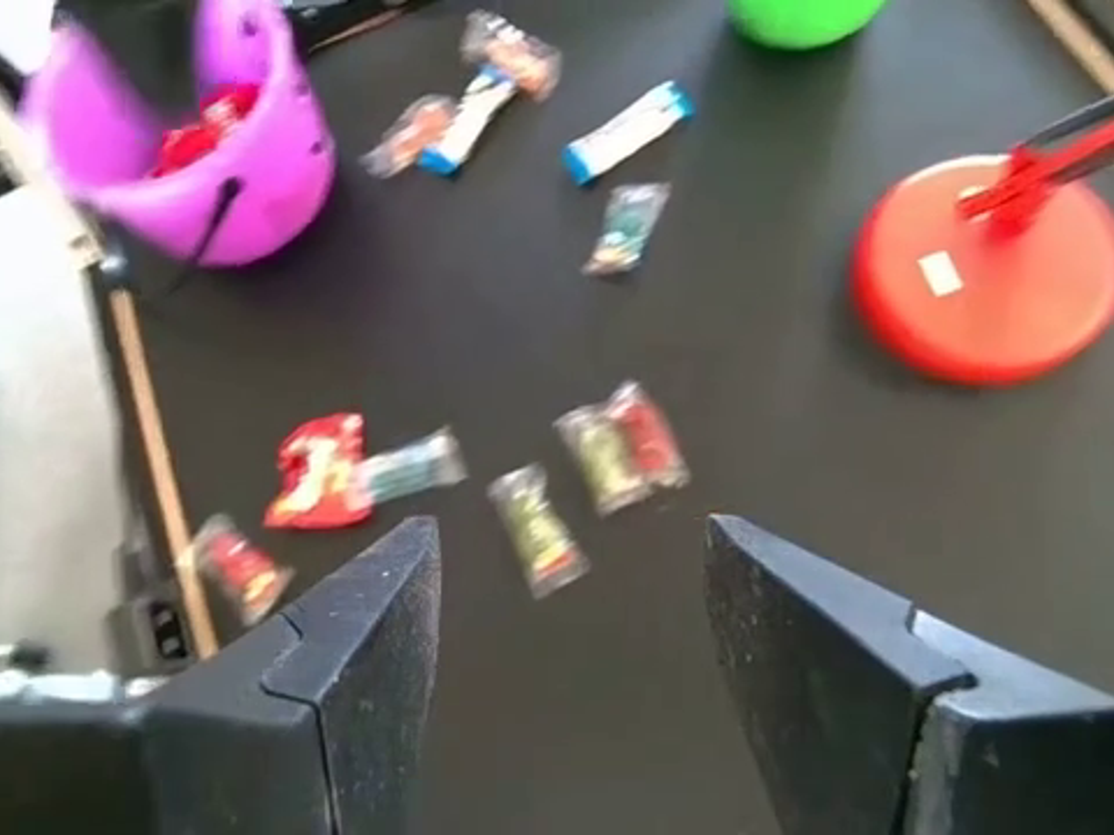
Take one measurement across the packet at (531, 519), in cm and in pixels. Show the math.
True size ≈ 7.9 cm
Endpoints: (509, 473), (562, 583)
Size in pixels = √((562 - 509)² + (583 - 473)²) = 122 px
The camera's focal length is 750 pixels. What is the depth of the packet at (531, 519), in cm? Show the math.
Distance = focal length × true size / size in pixels = 750 × 7.9 / 122 = 48.6 cm
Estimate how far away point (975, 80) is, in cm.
52.0
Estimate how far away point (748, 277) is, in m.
0.509
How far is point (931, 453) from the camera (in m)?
0.456
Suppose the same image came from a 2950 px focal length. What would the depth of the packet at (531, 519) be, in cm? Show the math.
Distance = focal length × true size / size in pixels = 2950 × 7.9 / 122 = 191.0 cm
